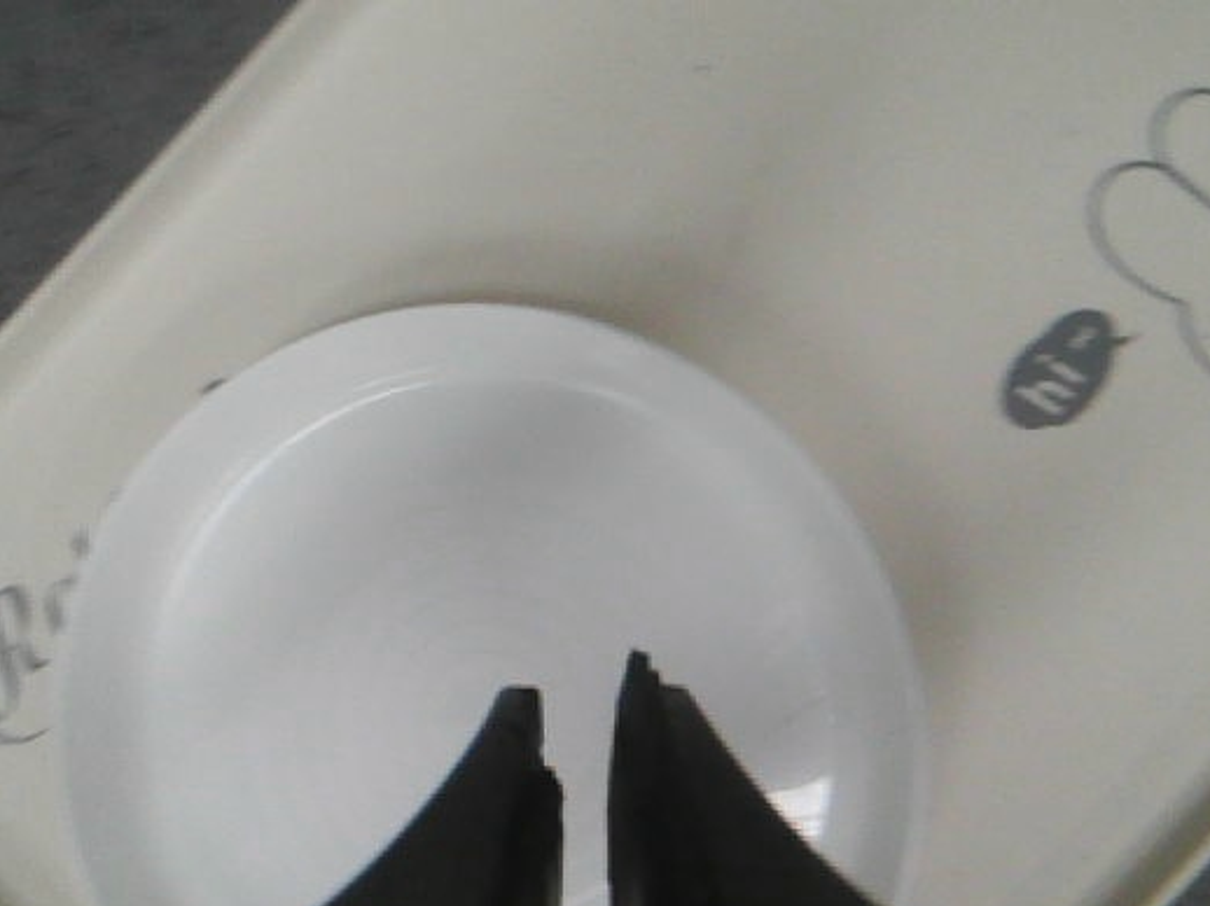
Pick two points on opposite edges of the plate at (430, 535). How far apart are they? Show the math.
Real span ≈ 18.2 cm
Edges: (66, 621), (922, 724)
Apparent span = √((922 - 66)² + (724 - 621)²) = 862 px
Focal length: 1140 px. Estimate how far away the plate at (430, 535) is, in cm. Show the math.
Depth = focal length · real span / apparent span = 1140 · 18.2 / 862 = 24.1 cm
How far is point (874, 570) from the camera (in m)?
0.233
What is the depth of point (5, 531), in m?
0.270
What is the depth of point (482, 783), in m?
0.099
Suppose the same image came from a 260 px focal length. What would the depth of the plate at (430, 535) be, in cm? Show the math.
Depth = focal length · real span / apparent span = 260 · 18.2 / 862 = 5.5 cm
